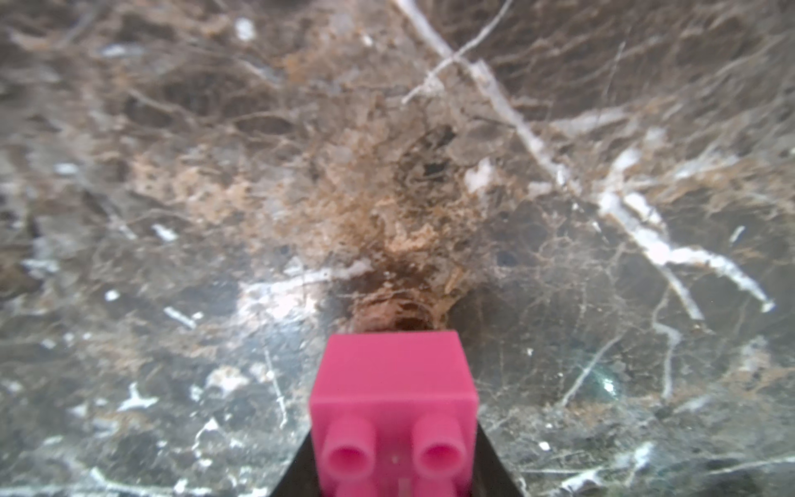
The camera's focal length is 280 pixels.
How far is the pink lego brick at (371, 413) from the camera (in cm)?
5.9
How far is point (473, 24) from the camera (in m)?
0.068
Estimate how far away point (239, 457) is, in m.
0.115
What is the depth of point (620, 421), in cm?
11.7
